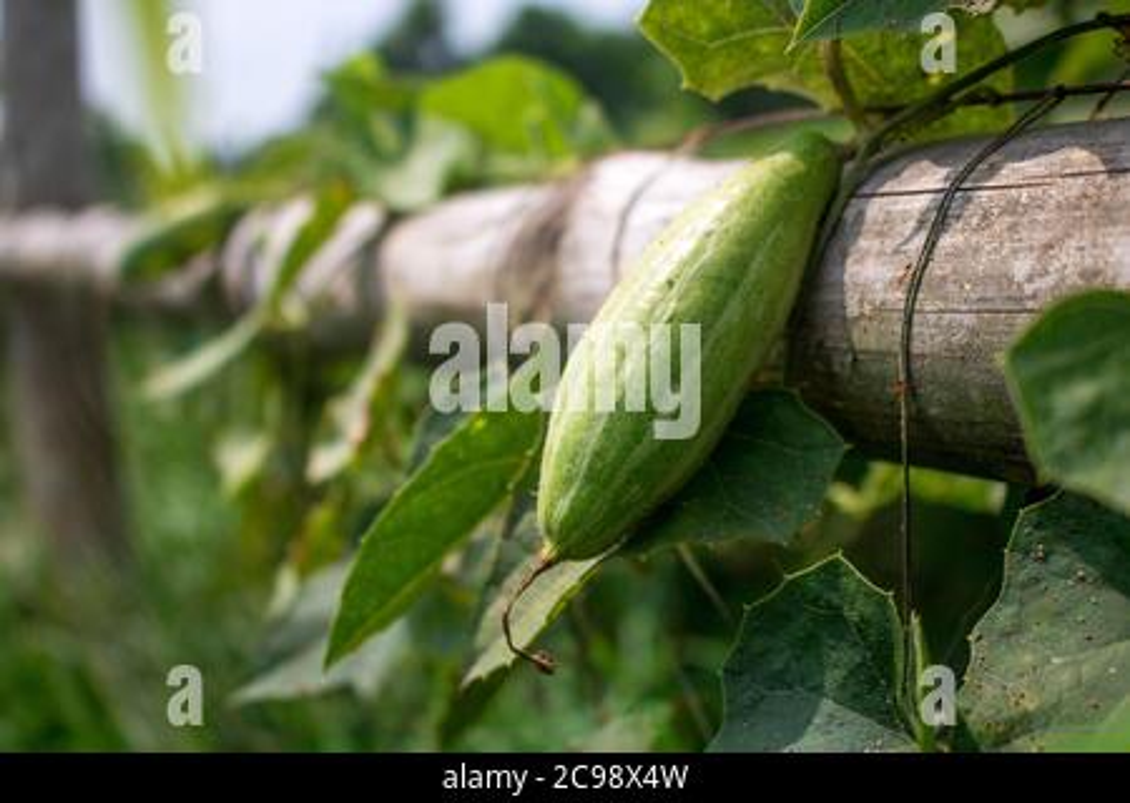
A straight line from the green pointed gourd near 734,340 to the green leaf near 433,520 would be 10.1cm long.
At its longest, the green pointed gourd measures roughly 9.6cm.
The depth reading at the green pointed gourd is 40.0cm.
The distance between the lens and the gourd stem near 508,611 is 41.3cm.
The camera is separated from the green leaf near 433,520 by 47.0cm.
